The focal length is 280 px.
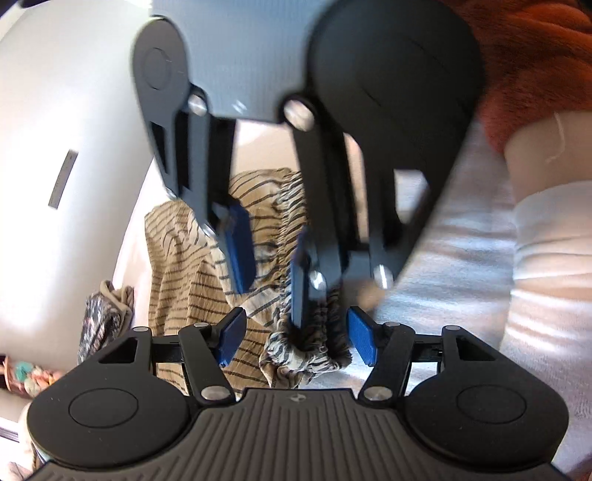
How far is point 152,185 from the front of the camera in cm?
81.9

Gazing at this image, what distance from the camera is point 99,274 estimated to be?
152.3 cm

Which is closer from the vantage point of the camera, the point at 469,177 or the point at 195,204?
the point at 195,204

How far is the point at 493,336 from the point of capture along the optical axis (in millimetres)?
94

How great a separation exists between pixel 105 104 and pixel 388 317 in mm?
2183

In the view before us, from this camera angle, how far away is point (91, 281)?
1.482m

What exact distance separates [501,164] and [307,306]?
12.2 cm

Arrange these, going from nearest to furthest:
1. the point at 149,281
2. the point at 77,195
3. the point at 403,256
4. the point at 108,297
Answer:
the point at 403,256
the point at 149,281
the point at 108,297
the point at 77,195

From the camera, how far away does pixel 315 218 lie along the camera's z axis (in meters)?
0.082

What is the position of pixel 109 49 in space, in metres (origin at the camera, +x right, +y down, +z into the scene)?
(-1.453, -1.505, 1.319)

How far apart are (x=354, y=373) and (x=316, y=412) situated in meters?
0.092

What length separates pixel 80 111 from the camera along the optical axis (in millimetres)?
1301

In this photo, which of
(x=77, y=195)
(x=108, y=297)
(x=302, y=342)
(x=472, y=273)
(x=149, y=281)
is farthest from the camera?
(x=77, y=195)

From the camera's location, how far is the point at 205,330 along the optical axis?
0.321 ft

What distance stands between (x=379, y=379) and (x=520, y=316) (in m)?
0.078

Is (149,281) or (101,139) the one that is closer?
(149,281)

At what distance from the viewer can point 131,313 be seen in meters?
0.530

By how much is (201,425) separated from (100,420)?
2.5cm

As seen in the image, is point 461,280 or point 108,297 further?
point 108,297

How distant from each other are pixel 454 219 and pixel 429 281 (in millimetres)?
34

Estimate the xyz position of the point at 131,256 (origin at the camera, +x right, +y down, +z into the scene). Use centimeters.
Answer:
(-50.6, 3.3, 72.3)

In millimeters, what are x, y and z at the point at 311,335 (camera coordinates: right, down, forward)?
(6, 44, 129)

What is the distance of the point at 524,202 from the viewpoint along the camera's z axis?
0.314 ft
